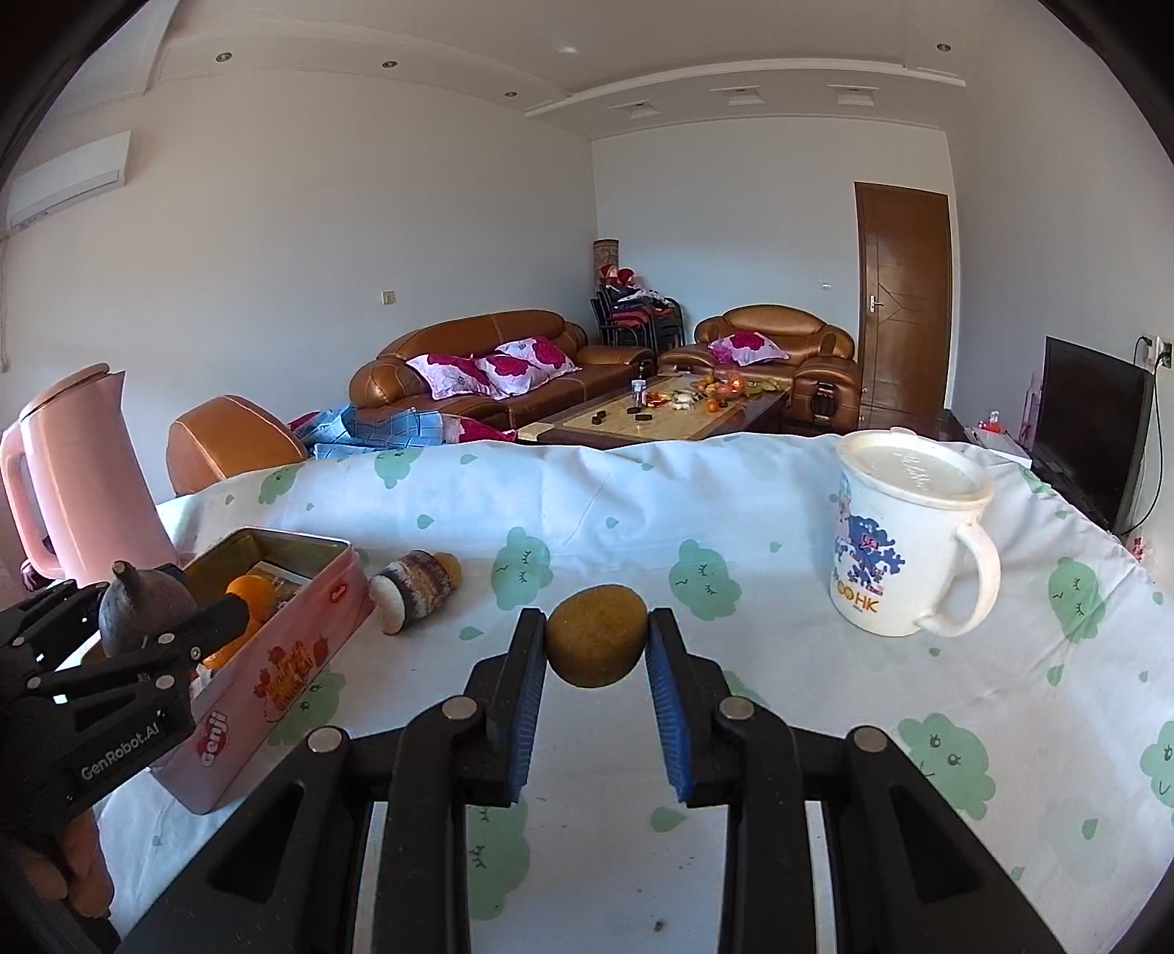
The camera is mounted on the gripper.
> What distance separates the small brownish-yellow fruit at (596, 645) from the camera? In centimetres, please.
Maybe 11 cm.
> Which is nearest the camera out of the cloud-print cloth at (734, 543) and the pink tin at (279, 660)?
The nearer one is the pink tin.
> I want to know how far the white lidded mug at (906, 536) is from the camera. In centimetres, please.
That's 18 cm.
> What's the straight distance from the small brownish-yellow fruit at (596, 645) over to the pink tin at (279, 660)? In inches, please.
It's about 8 in.
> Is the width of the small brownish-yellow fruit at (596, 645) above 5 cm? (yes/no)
no
